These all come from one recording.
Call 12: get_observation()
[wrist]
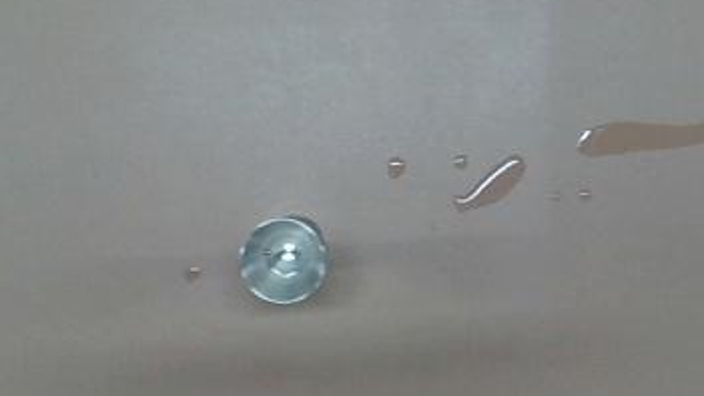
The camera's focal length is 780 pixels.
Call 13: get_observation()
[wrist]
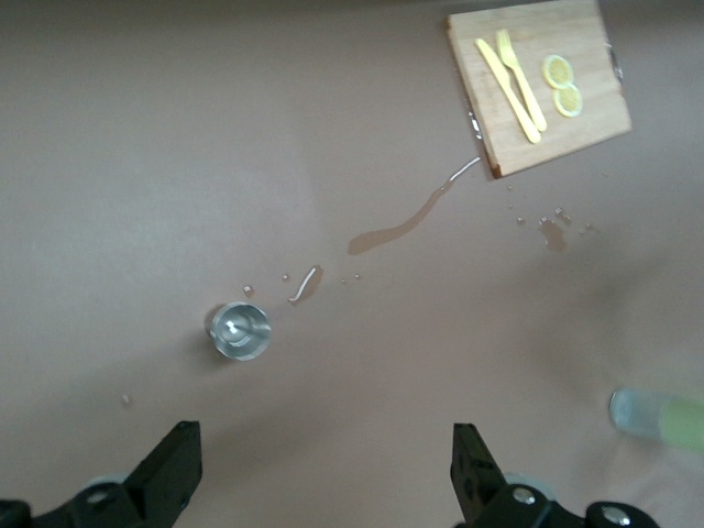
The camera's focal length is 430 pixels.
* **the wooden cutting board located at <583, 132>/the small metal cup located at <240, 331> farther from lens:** the wooden cutting board
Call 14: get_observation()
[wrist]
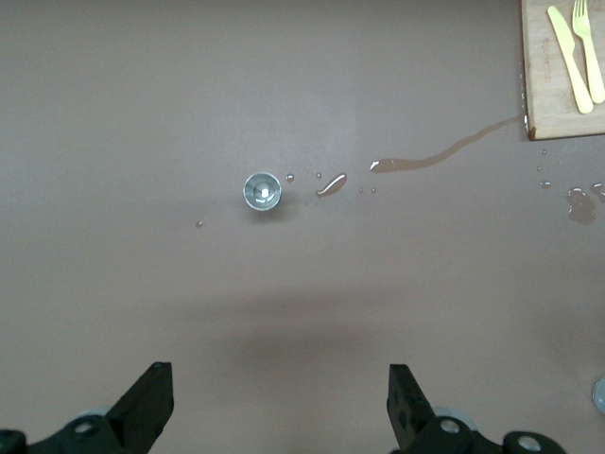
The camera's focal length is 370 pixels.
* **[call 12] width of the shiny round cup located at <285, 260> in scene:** 6 cm
